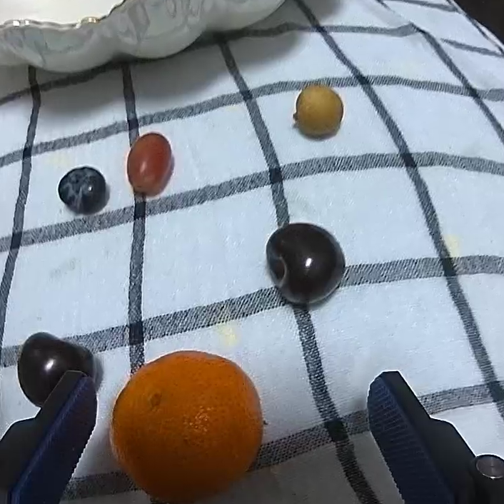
<question>Which side of centre, left or right, is the only one the part of the blue-checked cloth at pixel (501,254) is present in?
(1) right (2) left</question>
<answer>1</answer>
<question>If you scatter-plot the objects' pixel coordinates on matplotlib's default y-up axes without inverting them, which of the small tan fruit at pixel (318,116) or the dark cherry at pixel (303,254) is plotted higher?
(1) the dark cherry (2) the small tan fruit</question>
<answer>1</answer>
